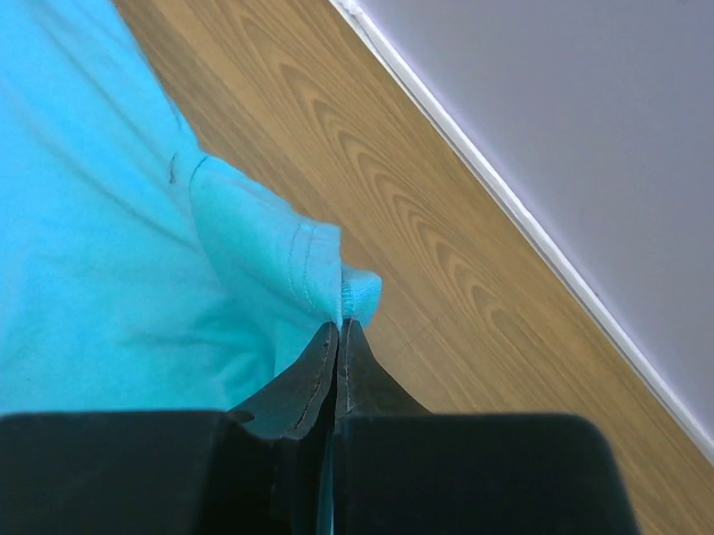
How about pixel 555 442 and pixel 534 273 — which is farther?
pixel 534 273

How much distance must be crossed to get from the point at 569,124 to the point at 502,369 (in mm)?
171

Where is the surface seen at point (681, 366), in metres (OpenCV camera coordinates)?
(0.246, 0.075, 0.337)

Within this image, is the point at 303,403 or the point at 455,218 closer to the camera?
the point at 303,403

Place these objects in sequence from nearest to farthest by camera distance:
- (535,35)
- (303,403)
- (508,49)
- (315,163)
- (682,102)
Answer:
(303,403) < (682,102) < (535,35) < (508,49) < (315,163)

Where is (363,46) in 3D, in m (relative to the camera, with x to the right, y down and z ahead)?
(0.005, -0.170, 0.347)

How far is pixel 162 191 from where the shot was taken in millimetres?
284

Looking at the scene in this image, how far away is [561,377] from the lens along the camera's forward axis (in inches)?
13.21

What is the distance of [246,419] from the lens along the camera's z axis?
0.071 meters

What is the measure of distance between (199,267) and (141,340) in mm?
57

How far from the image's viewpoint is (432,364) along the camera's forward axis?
0.316m

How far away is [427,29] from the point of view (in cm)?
32.0

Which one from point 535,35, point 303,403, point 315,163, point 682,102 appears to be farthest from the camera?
point 315,163

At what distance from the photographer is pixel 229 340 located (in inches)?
11.19

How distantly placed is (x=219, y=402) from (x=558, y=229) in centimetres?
27.5

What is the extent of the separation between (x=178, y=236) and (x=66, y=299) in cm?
7.6

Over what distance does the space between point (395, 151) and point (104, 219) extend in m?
0.204

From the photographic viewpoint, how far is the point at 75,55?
11.19 inches

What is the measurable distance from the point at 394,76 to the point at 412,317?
0.185 m

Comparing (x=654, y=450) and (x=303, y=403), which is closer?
(x=303, y=403)

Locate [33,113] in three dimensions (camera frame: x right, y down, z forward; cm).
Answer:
(-20.2, -9.6, 28.0)

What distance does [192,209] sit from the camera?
0.279m

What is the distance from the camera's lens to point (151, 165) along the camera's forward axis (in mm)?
282
